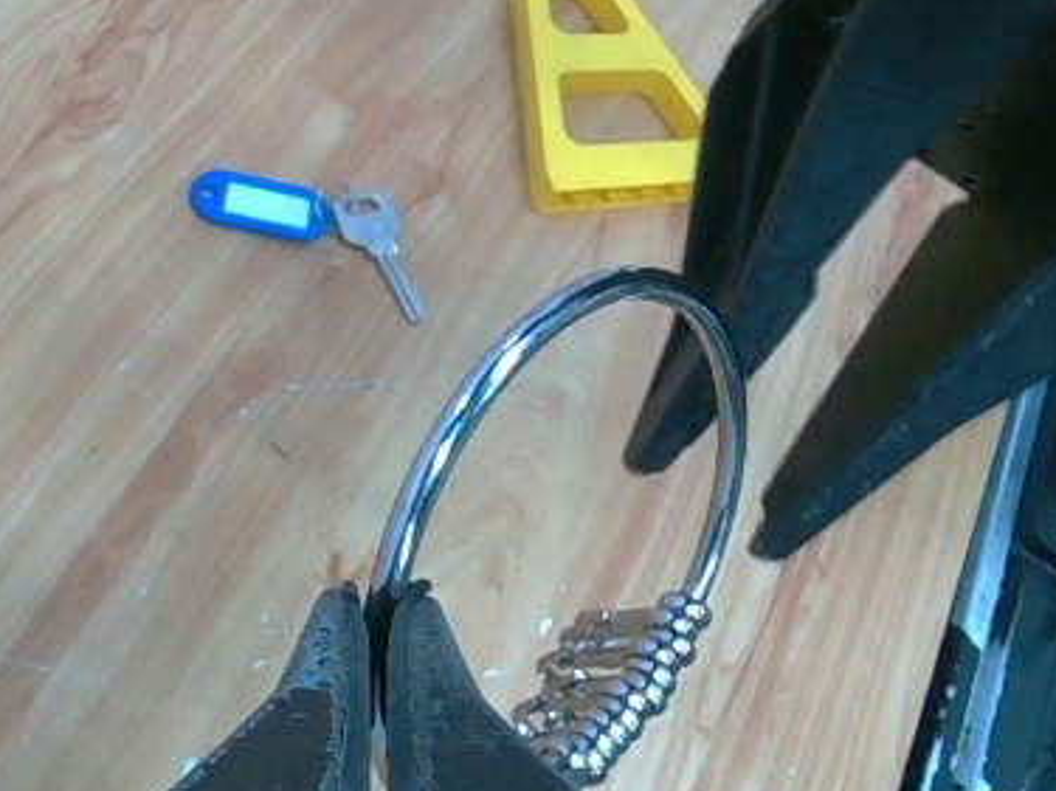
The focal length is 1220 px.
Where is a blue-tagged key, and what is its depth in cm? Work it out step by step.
Position in the image: (252, 204)
Endpoints: (190, 189), (327, 220)
Size in the image = √((327 - 190)² + (220 - 189)²) = 140 px
Physical size ≈ 4.8 cm
Distance from the camera = focal length · physical size / size in the image = 1220 · 4.8 / 140 = 41.8 cm
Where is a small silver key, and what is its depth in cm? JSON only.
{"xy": [367, 218], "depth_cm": 43.4}
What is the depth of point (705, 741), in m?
0.400
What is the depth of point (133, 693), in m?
0.347
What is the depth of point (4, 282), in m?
0.383
